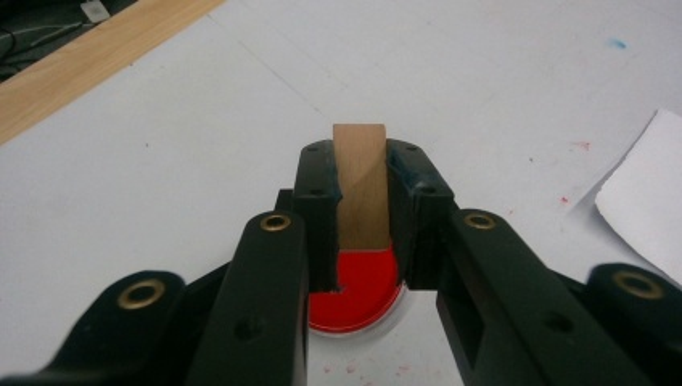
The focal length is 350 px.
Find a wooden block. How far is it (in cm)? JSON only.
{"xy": [359, 139], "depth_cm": 10.8}
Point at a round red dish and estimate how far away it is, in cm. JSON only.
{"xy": [345, 311], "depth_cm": 18.6}
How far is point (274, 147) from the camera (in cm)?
24.8
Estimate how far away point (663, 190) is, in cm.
20.9
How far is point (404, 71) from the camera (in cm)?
26.4
